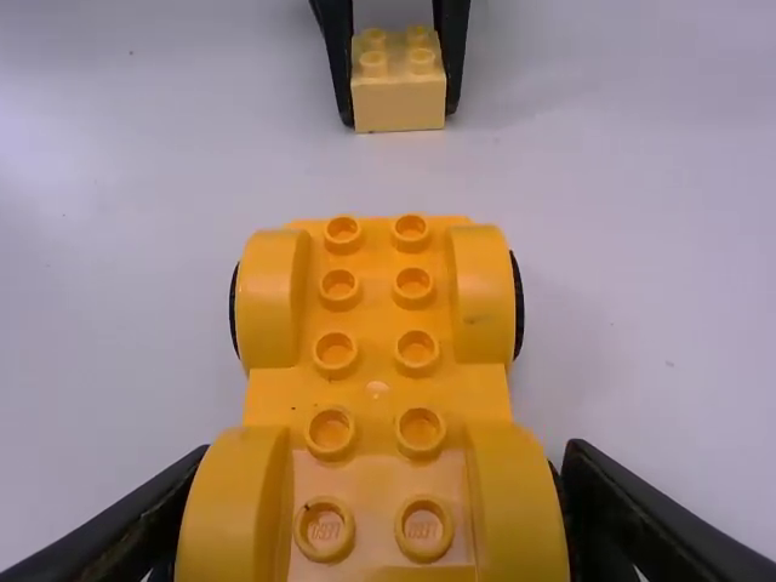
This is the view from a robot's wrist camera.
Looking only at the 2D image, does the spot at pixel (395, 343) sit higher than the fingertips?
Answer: Yes.
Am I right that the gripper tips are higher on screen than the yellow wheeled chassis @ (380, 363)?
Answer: No.
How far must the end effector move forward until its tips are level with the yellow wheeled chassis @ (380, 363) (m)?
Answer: About 0.009 meters.
